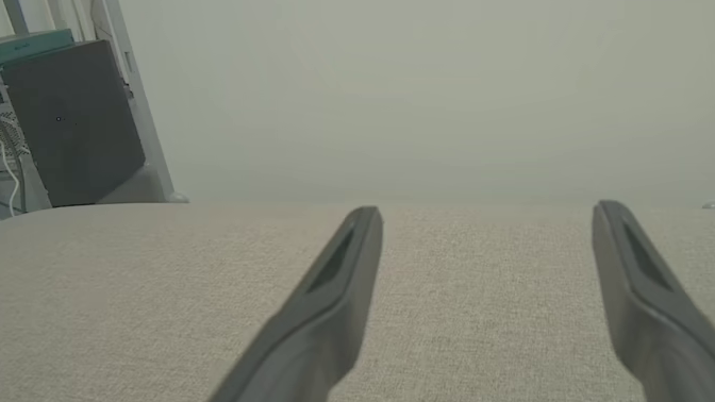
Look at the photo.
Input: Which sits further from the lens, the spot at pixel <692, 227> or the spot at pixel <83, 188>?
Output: The spot at pixel <83, 188>.
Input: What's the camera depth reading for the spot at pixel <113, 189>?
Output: Approximately 1.99 m.
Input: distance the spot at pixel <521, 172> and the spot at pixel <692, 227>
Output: Approximately 0.40 m.
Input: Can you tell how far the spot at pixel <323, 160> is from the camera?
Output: Approximately 0.94 m.
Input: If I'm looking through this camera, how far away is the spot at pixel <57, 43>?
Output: Approximately 1.79 m.
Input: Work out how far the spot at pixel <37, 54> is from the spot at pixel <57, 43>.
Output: Approximately 0.13 m.
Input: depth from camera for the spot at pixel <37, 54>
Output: Approximately 1.68 m.
